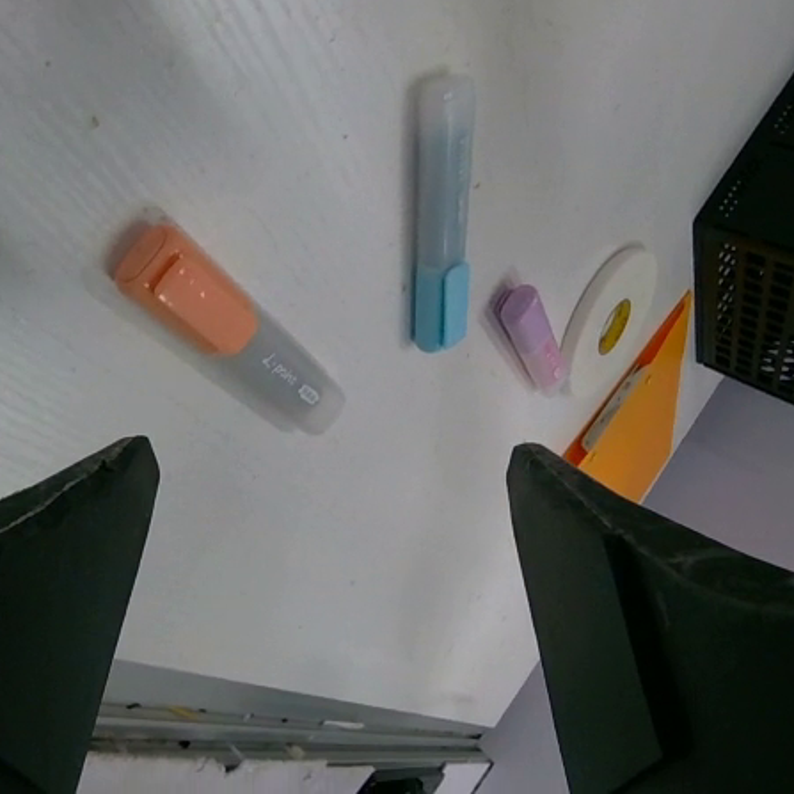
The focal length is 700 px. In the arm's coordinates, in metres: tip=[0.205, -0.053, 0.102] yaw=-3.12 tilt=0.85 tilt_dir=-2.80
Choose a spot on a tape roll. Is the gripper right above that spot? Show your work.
Tape roll: pixel (608, 306)
Going straight down, the gripper lands at: (109, 305)
Gap right in the image ≈ 0.318 m
Gap up in the image ≈ -0.135 m
Image right, in the arm's axes = (cos(yaw), sin(yaw)) = (cos(-3.12), sin(-3.12)) = (-1.000, -0.022)
Image up, in the arm's axes = (-sin(yaw), cos(yaw)) = (0.022, -1.000)
Move = gap right × image right + gap up × image up = 0.318 × (-1.000, -0.022) + (-0.135) × (0.022, -1.000) = (-0.321, 0.128) m
Target = tip + move = (0.205, -0.053) + (-0.321, 0.128) = (-0.116, 0.075) m
Length of the move = √((-0.321)² + 0.128²) = 0.346 m
Lined up (within 0.02 m)? 0.346 ≥ 0.02, so no
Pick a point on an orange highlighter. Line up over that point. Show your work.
Orange highlighter: pixel (217, 324)
Going straight down, the gripper lands at: (109, 305)
Gap right in the image ≈ 0.023 m
Gap up in the image ≈ -0.010 m
Image right, in the arm's axes = (cos(yaw), sin(yaw)) = (cos(-3.12), sin(-3.12)) = (-1.000, -0.022)
Image up, in the arm's axes = (-sin(yaw), cos(yaw)) = (0.022, -1.000)
Move = gap right × image right + gap up × image up = 0.023 × (-1.000, -0.022) + (-0.010) × (0.022, -1.000) = (-0.023, 0.009) m
Target = tip + move = (0.205, -0.053) + (-0.023, 0.009) = (0.182, -0.044) m
Length of the move = √((-0.023)² + 0.009²) = 0.025 m
Lined up to begin with (within 0.02 m)? 0.025 ≥ 0.02, so no
